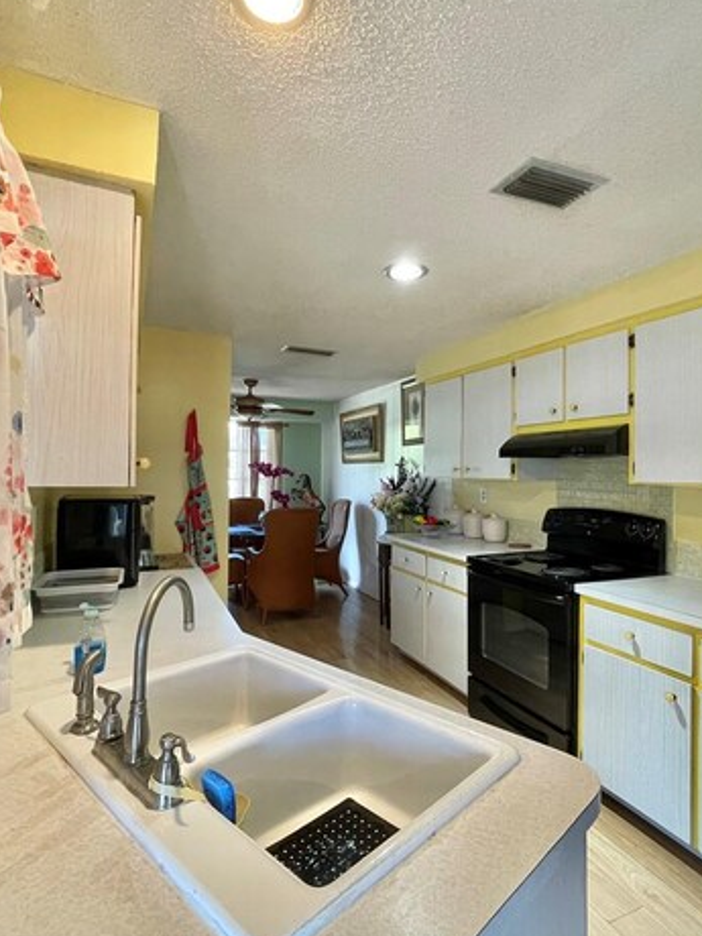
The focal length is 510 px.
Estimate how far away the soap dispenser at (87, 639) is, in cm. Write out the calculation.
Edge pixels: (99, 607), (95, 675)
Real size: about 12.8 cm
Size in the image = sqrt((99 - 95)^2 + (675 - 607)^2) = 68 px
Depth = focal length * real size / size in the image = 510 * 12.8 / 68 = 96.0 cm
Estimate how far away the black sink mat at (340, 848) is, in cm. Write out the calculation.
Edge pixels: (290, 871), (379, 815)
Real size: about 20.6 cm
Size in the image = sqrt((379 - 290)^2 + (871 - 815)^2) = 105 px
Depth = focal length * real size / size in the image = 510 * 20.6 / 105 = 100.1 cm
